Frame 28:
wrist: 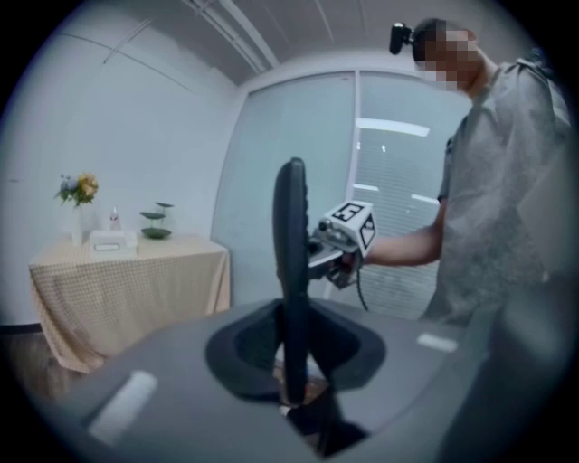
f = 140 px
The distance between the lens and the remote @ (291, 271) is 8.2 centimetres.
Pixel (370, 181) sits 64.8 centimetres from the camera.
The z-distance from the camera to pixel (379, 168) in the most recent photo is 62.5 centimetres.
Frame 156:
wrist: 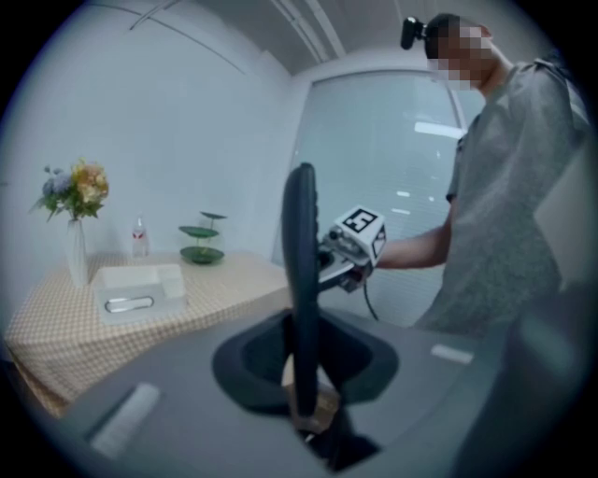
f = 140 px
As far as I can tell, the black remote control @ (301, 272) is 8.1 centimetres from the camera.
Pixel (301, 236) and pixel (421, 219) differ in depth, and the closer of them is pixel (301, 236).
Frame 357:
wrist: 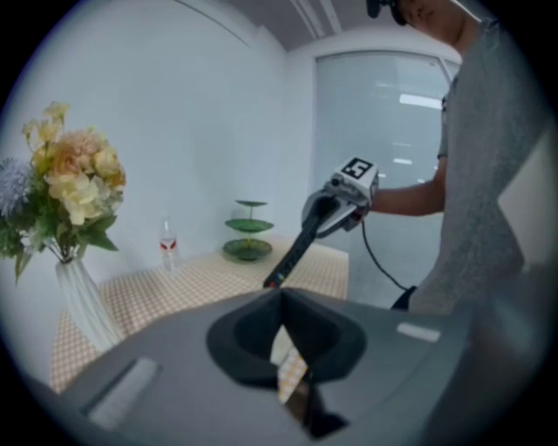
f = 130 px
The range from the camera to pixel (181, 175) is 44.8 centimetres.
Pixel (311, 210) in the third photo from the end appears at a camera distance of 79.6 centimetres.
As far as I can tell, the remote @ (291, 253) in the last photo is 19.7 centimetres from the camera.
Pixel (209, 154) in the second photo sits 70.2 centimetres from the camera.
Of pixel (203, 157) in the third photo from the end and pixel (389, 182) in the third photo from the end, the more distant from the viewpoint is pixel (203, 157) in the third photo from the end.
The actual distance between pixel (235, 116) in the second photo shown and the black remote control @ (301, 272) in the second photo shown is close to 118.0 centimetres.
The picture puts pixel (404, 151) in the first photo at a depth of 56.1 centimetres.
